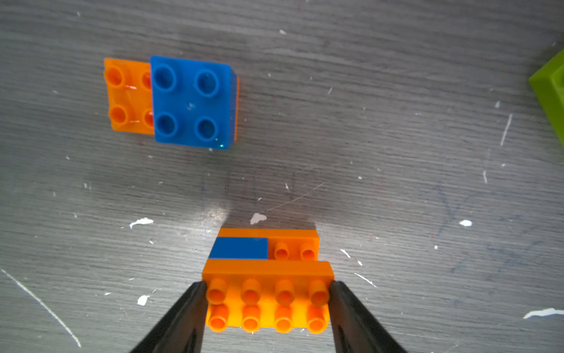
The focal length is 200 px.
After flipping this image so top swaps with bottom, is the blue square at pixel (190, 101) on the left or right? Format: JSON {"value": "left"}
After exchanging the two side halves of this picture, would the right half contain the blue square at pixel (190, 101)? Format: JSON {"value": "yes"}
